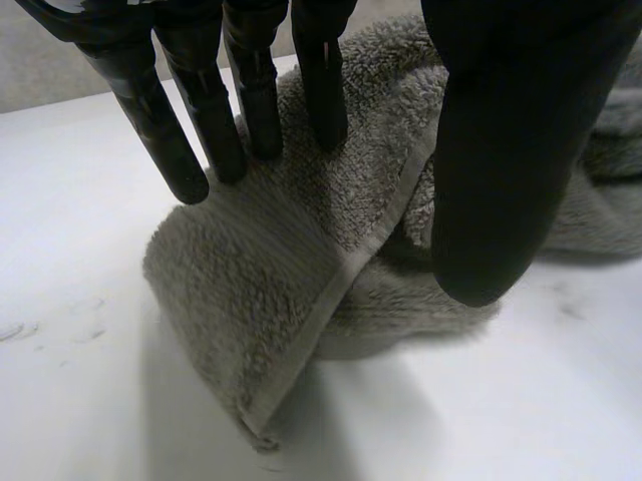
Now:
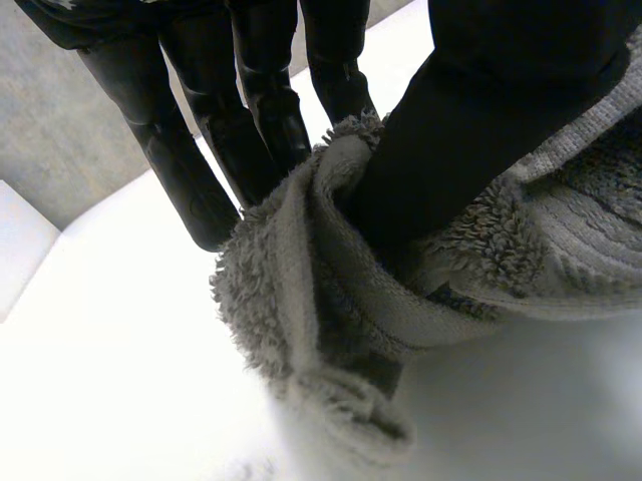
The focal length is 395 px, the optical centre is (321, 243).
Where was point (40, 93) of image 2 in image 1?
out of view
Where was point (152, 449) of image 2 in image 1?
out of view
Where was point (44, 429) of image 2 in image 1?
out of view
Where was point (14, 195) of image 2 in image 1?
out of view
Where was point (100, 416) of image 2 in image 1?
out of view
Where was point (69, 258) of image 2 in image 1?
out of view
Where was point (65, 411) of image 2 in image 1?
out of view
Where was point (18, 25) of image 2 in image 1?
out of view
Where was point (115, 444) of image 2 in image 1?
out of view
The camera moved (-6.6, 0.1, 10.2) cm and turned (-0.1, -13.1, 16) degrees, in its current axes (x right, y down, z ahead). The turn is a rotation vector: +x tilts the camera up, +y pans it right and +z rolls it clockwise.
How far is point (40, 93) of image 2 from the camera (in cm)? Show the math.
Match in image 1: out of view, so can't triangulate
Estimated depth ≈ 53.7 cm
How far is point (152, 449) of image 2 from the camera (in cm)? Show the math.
Match in image 1: out of view, so can't triangulate
Estimated depth ≈ 16.7 cm
